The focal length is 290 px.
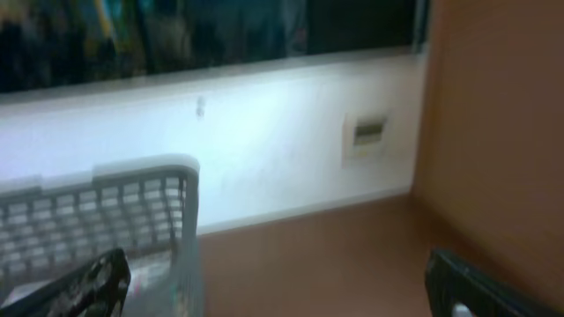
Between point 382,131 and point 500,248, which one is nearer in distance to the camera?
point 500,248

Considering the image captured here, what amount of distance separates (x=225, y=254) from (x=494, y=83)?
682mm

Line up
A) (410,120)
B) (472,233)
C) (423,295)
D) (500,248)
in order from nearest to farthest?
(423,295) < (500,248) < (472,233) < (410,120)

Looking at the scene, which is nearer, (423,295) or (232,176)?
(423,295)

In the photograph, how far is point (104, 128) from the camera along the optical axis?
1.986 ft

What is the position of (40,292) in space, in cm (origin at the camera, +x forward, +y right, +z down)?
(6.5, -5.5, 3.1)

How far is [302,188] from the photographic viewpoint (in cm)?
77.9

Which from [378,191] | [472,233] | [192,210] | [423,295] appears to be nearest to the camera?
[192,210]

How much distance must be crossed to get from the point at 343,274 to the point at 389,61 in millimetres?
500

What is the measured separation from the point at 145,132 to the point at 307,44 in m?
0.412

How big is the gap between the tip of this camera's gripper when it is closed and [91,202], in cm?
51.9

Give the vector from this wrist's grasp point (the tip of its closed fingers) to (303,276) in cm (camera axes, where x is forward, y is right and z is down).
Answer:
(49.6, 5.0, 21.3)

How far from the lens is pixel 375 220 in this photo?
0.733m

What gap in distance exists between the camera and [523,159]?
21.12 inches

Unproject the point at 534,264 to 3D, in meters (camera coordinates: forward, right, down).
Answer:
(0.540, 0.486, 0.204)

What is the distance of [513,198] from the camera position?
0.564 m

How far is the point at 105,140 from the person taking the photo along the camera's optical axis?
0.616 metres

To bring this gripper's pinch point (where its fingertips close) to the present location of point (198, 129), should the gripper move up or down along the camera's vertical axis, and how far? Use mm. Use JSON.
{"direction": "up", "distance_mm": 99}

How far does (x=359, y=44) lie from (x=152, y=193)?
0.563 m

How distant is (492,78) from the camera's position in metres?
0.576

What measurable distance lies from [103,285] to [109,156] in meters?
0.643

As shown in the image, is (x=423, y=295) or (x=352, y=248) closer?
(x=423, y=295)

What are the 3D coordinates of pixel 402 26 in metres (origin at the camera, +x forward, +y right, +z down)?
(0.687, 0.297, -0.316)

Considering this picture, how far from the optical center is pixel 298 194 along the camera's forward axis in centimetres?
78.3

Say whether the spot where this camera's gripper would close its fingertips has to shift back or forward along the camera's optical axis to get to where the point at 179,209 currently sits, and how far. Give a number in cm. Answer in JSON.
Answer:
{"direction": "forward", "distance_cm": 44.7}

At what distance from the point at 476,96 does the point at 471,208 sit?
0.260 metres

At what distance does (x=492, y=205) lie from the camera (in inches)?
24.09
